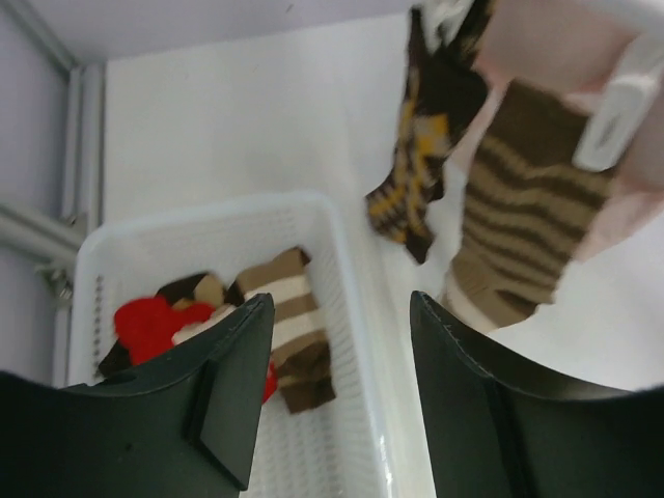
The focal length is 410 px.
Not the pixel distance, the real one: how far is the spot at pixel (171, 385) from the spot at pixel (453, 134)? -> 9.9 inches
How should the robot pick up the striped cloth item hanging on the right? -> Pinch the fabric gently and avoid yanking.
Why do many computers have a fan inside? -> The fan moves air to carry heat away from parts such as the processor.
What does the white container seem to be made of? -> Plastic, by the look of it.
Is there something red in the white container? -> Yes, there is a red item in it.
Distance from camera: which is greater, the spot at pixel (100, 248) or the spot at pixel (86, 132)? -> The spot at pixel (86, 132)
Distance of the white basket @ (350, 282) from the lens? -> 15.2 inches
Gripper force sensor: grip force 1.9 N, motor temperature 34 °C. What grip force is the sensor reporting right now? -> 1.9 N
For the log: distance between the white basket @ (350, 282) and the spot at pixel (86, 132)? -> 18.2 inches
